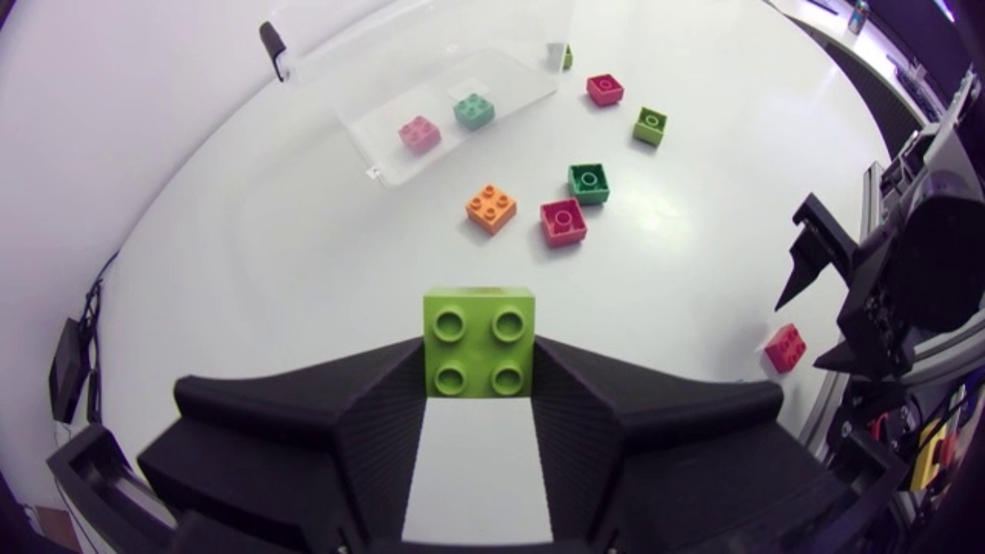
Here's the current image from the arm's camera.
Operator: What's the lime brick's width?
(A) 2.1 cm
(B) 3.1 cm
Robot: B
